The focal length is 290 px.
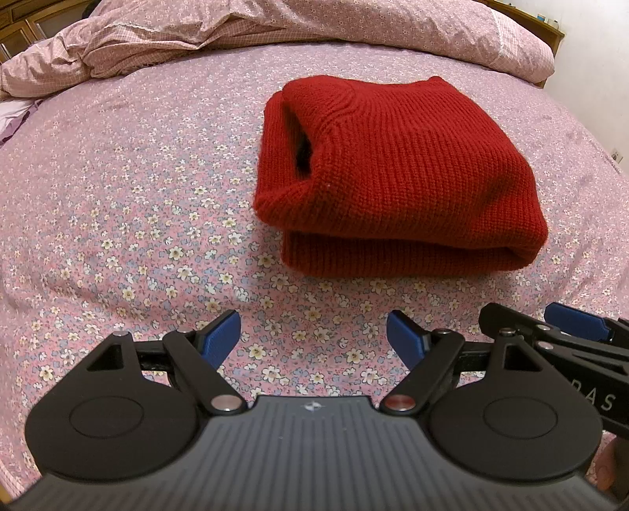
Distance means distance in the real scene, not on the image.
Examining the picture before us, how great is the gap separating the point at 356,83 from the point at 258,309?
216 mm

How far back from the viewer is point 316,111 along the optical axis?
171 mm

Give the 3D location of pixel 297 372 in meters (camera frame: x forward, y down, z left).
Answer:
(0.168, 0.076, 0.011)

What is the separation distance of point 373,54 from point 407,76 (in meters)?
0.137

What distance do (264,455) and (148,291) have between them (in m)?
0.187

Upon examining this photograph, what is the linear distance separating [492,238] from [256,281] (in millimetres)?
164

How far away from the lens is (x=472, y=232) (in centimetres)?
16.8

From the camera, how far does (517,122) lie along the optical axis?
39.9 centimetres

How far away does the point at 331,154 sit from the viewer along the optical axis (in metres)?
0.145

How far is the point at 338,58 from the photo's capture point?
1.636ft

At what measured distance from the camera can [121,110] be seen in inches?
14.42

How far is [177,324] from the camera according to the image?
0.593ft

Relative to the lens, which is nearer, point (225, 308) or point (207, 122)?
point (225, 308)

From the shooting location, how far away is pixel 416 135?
0.169 m

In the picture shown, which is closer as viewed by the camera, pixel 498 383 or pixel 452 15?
pixel 498 383

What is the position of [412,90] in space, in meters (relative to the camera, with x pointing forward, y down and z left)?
(0.244, -0.151, -0.094)

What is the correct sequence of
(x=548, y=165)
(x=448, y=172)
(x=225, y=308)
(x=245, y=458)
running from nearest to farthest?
(x=245, y=458), (x=448, y=172), (x=225, y=308), (x=548, y=165)

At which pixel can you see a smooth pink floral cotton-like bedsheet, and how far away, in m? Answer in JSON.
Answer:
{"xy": [130, 204], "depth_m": 0.231}

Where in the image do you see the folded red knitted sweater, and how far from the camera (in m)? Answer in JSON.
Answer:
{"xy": [409, 165], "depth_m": 0.158}
